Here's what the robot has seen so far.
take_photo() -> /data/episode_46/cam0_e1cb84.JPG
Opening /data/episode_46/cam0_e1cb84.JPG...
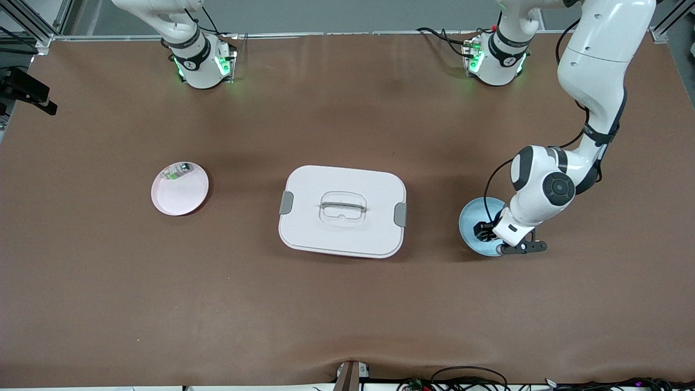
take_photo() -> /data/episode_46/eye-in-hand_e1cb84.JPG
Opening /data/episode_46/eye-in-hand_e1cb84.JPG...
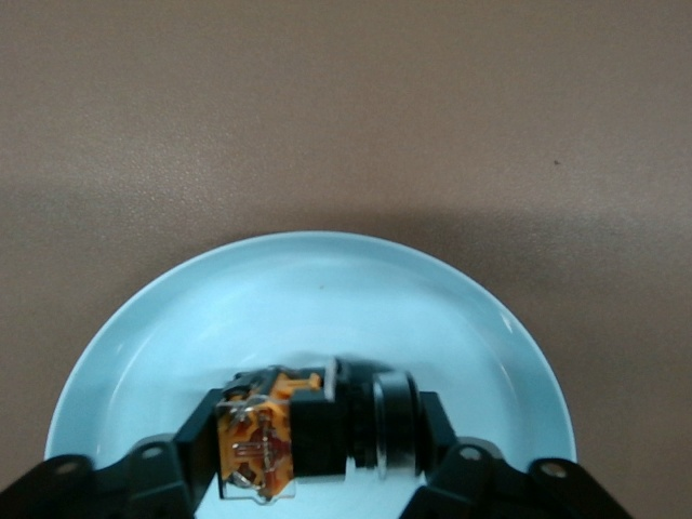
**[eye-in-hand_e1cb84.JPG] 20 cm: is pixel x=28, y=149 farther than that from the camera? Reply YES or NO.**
NO

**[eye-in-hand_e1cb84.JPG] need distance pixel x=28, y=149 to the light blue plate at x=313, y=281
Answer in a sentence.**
My estimate is 11.2 cm.

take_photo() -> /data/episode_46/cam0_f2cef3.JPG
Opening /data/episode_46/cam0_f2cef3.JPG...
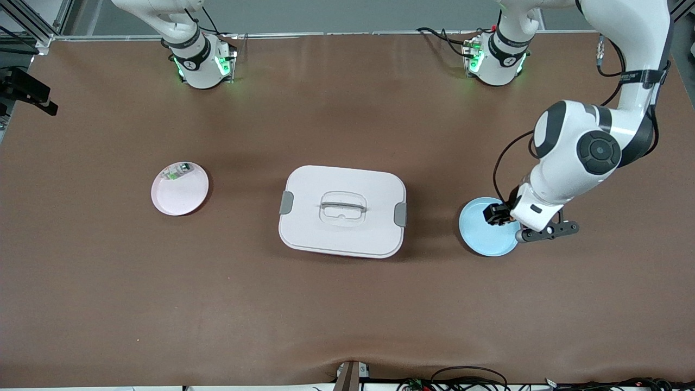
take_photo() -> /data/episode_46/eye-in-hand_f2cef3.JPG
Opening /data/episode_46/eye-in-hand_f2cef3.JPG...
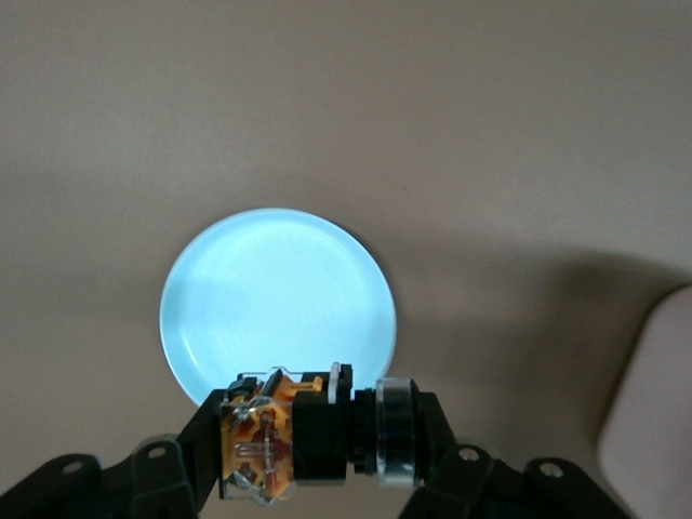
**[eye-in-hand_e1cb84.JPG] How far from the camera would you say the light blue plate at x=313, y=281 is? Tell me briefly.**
Estimated at 14.9 cm.

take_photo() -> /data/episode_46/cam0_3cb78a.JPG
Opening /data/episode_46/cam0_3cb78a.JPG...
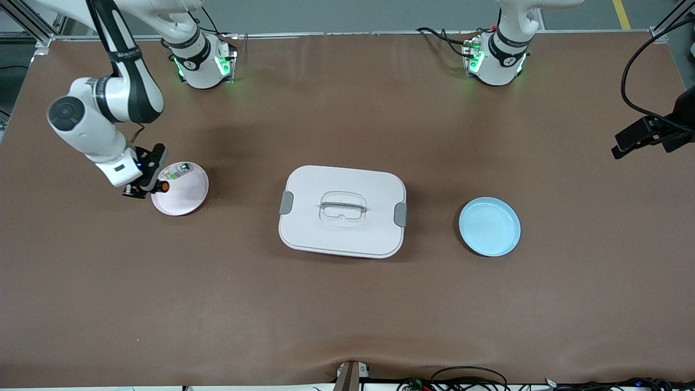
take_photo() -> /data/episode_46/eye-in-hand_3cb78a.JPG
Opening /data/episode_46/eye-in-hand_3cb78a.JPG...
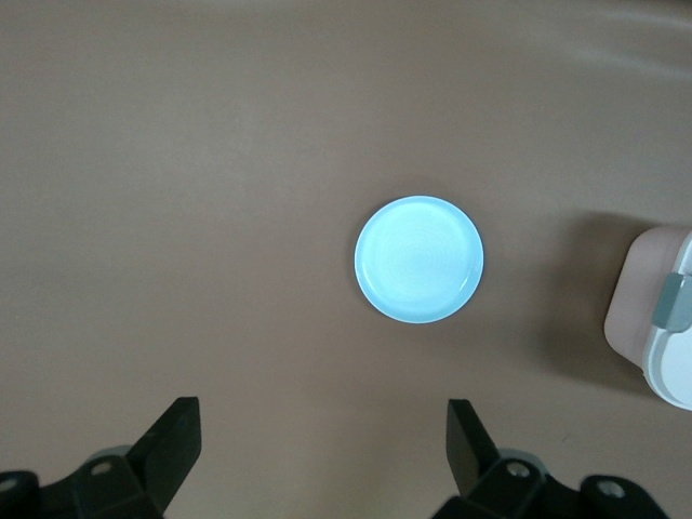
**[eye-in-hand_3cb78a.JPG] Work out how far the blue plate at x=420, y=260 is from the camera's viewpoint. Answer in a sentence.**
It's about 61.9 cm away.

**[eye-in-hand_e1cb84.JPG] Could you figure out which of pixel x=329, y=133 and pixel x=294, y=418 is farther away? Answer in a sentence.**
I'd go with pixel x=329, y=133.

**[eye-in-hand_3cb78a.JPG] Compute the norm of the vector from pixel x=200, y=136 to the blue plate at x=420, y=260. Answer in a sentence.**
I'd say 36.8 cm.

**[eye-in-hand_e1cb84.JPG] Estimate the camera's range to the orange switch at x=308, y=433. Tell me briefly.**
Maybe 12.7 cm.

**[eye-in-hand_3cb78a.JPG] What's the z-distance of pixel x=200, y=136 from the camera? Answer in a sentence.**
The camera is 60.9 cm from pixel x=200, y=136.

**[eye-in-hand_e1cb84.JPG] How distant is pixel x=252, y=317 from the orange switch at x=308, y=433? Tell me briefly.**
About 4.6 cm.

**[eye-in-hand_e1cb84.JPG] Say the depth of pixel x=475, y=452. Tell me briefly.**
Approximately 11.1 cm.

